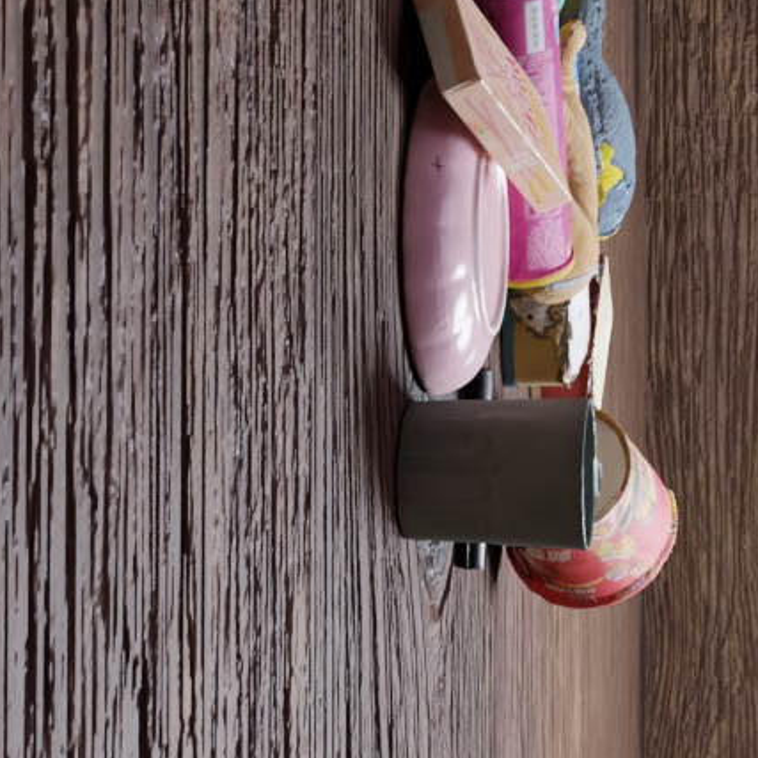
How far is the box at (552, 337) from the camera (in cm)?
135.1
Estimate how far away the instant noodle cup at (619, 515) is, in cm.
123.2
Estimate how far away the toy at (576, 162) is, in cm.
125.7
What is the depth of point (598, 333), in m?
1.462
